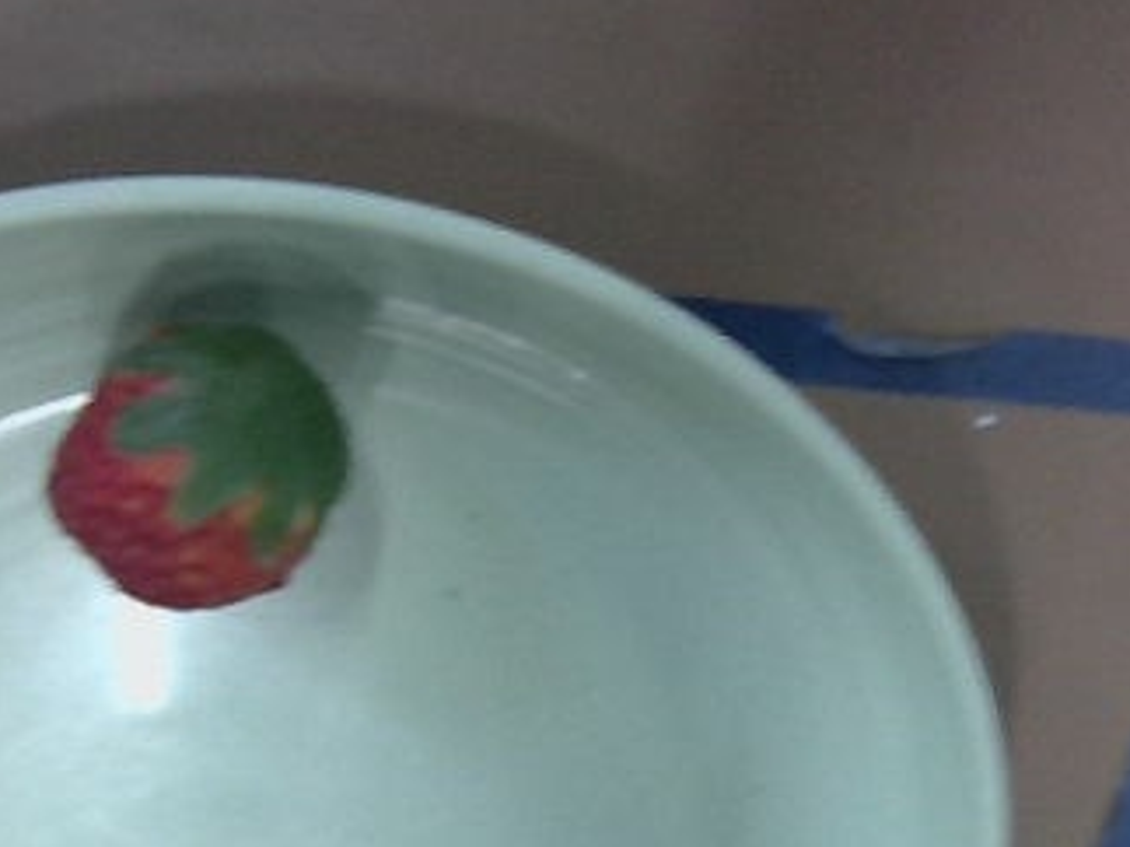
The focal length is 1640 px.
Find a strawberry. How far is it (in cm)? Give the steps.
Pixel: (197, 474)
Endpoints: (126, 592), (279, 337)
Size in pixels = √((279 - 126)² + (592 - 337)²) = 297 px
Actual size ≈ 3.3 cm
Distance = focal length × actual size / size in pixels = 1640 × 3.3 / 297 = 18.2 cm
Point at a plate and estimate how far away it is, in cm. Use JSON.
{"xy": [578, 813], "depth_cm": 23.1}
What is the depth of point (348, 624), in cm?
21.2
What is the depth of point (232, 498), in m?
0.18
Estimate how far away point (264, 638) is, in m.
0.21
